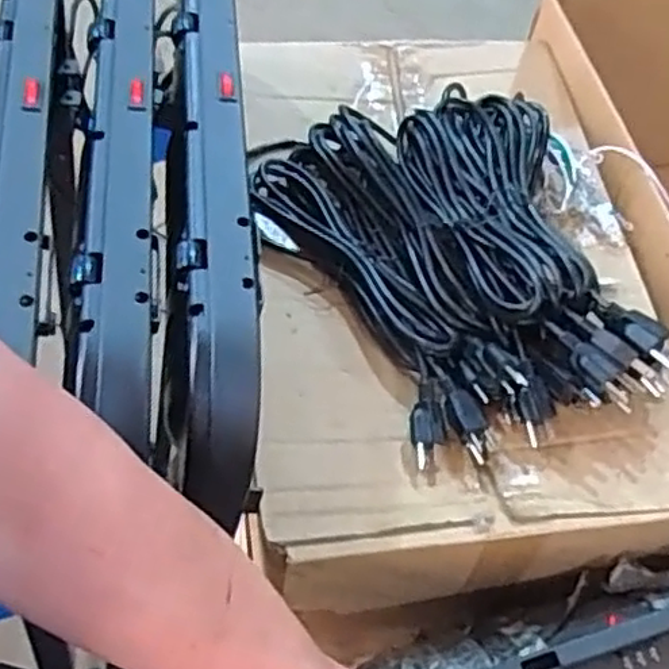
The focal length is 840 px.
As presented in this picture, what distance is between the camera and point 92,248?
1.762 feet

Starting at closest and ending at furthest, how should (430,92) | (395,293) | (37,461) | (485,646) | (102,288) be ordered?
(37,461), (102,288), (485,646), (395,293), (430,92)

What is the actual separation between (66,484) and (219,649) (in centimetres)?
12.0

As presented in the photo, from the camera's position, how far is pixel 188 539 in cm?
43.3

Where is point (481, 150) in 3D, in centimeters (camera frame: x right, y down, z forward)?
(13.1, -16.4, 74.7)

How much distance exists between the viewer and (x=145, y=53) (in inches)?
25.03

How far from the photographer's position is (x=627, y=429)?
653mm

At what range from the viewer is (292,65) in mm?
849

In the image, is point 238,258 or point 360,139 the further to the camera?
point 360,139

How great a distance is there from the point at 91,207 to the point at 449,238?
30.0 centimetres

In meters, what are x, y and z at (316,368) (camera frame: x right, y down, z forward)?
(-0.014, 0.027, 0.673)

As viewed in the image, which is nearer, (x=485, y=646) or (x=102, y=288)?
(x=102, y=288)

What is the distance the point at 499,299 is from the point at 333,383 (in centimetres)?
14.9

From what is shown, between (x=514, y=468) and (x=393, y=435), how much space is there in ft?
0.309

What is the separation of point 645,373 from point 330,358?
0.242 meters

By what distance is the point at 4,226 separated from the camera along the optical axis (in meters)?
0.540

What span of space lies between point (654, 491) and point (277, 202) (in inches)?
15.17

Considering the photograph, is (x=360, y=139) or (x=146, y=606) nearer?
(x=146, y=606)

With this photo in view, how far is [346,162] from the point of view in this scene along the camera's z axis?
2.478 ft

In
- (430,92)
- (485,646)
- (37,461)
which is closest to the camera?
(37,461)

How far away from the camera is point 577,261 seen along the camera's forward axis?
2.208ft

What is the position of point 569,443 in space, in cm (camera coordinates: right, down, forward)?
(18.3, 8.5, 65.2)

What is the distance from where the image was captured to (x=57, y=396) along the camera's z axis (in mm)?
400
